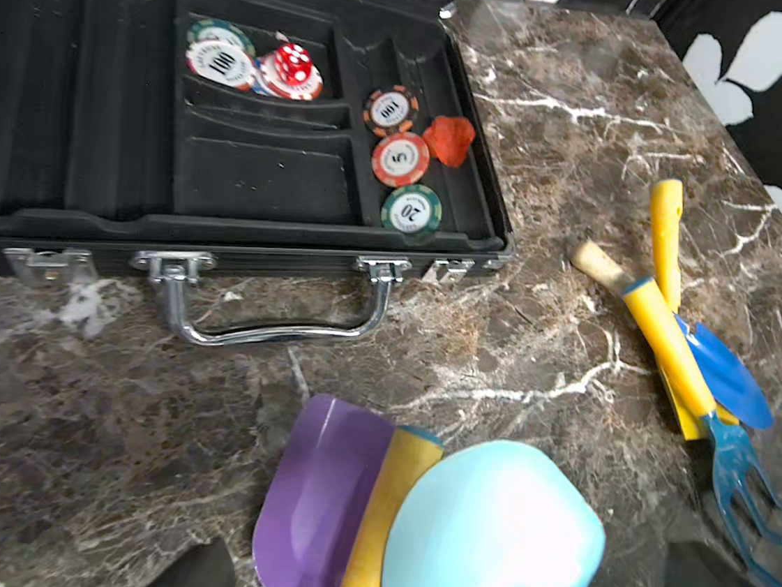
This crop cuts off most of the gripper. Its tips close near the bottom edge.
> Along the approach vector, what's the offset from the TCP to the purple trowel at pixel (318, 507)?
~94 mm
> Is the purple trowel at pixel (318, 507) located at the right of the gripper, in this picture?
no
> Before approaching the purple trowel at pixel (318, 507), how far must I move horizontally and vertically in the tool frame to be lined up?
61 mm left, then 96 mm down
